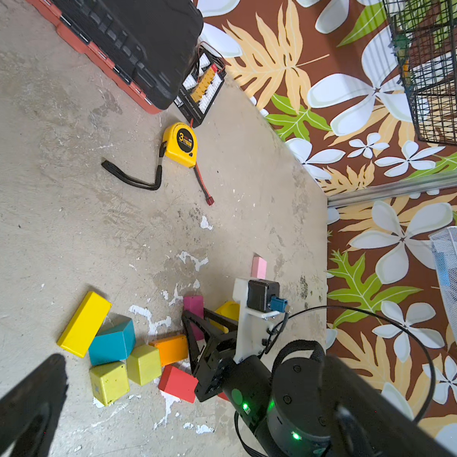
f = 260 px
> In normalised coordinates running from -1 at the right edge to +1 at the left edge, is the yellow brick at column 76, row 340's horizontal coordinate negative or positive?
Positive
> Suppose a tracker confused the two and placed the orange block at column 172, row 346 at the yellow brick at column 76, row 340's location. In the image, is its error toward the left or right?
Left
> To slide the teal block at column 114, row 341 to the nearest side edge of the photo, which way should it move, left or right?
Left
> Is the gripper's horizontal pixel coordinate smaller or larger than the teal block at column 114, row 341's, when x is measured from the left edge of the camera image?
Larger
